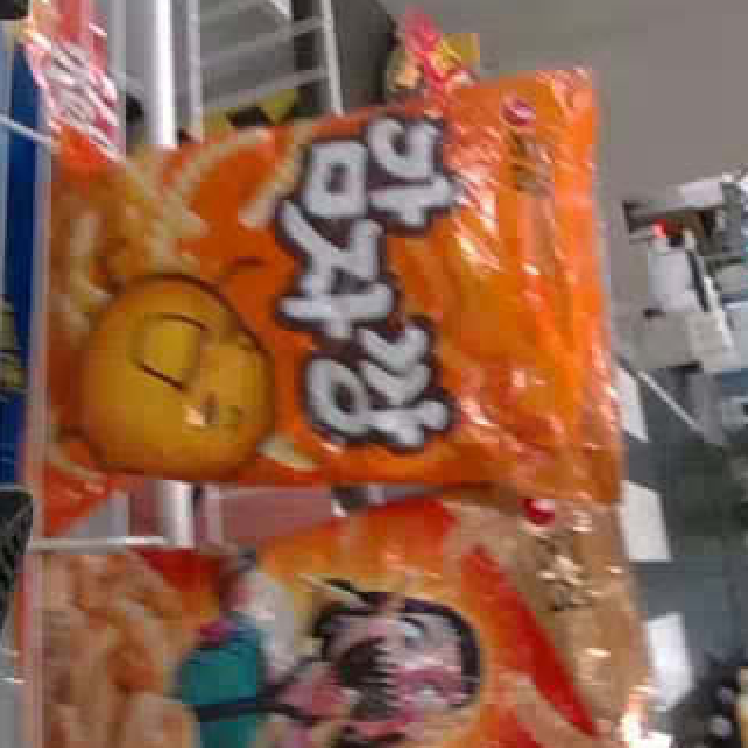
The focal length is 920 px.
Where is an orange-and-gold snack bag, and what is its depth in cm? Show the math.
Location: (357, 297)
Edge pixels: (49, 313), (603, 285)
Size in the image = √((603 − 49)² + (313 − 285)²) = 555 px
True size ≈ 20.4 cm
Distance from the camera = focal length × true size ÷ size in the image = 920 × 20.4 ÷ 555 = 33.8 cm
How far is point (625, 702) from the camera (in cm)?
29.4
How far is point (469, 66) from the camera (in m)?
1.560
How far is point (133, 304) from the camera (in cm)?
33.3
